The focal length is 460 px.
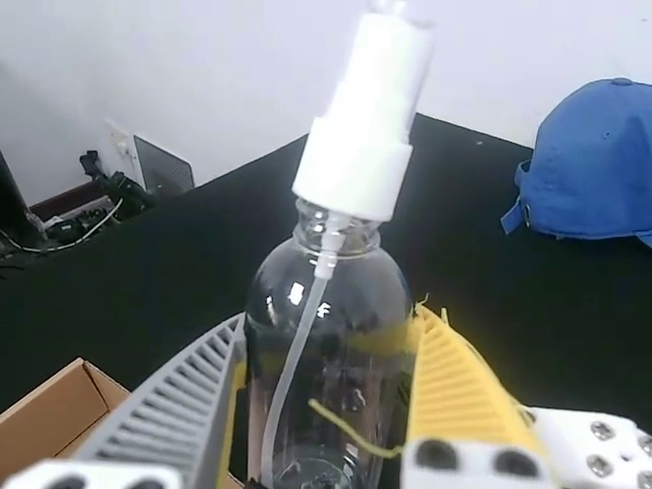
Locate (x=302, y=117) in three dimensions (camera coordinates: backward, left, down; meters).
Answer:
(-0.820, 0.021, -0.215)

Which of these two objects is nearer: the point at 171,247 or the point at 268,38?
the point at 171,247

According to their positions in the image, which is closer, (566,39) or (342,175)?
(342,175)

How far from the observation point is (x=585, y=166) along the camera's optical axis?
0.393 meters

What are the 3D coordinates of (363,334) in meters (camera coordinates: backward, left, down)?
(-0.112, -0.012, 0.023)

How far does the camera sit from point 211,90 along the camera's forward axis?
966 mm

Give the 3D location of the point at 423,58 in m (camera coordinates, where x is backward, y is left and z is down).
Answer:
(-0.097, -0.023, -0.038)

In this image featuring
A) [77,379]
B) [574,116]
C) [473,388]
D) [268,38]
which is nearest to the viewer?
[473,388]

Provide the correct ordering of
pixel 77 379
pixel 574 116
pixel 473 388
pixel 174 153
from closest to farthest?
pixel 473 388, pixel 77 379, pixel 574 116, pixel 174 153

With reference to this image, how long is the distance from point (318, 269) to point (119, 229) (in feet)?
1.367

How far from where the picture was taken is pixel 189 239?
0.459m

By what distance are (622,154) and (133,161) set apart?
1.290 m

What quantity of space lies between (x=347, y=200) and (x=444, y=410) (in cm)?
4.7

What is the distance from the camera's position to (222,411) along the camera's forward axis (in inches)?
3.77

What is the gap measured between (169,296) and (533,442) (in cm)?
35.8

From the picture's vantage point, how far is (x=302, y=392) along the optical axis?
11.8 centimetres

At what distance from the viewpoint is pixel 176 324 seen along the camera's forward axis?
376 millimetres

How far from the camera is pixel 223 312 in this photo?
38.6cm

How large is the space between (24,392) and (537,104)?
0.568 meters

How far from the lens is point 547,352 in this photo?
0.341 m

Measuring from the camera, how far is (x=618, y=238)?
429 mm

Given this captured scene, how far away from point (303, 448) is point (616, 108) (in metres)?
0.398

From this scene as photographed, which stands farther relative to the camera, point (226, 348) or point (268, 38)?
point (268, 38)
